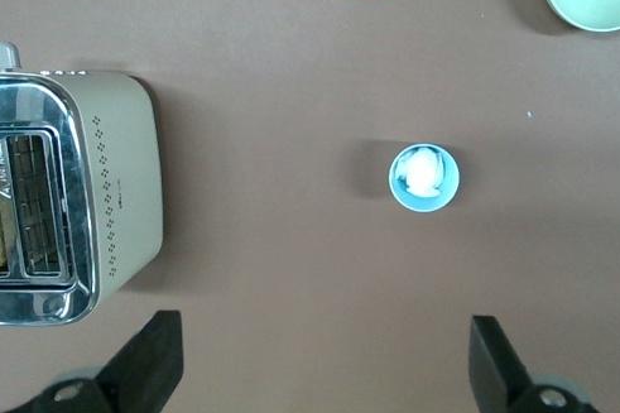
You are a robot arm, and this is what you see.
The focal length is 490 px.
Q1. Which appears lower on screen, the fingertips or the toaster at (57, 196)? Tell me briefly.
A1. In the photo, the fingertips appear lower than the toaster at (57, 196).

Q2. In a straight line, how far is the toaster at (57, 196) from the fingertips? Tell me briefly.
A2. Something like 416 millimeters.

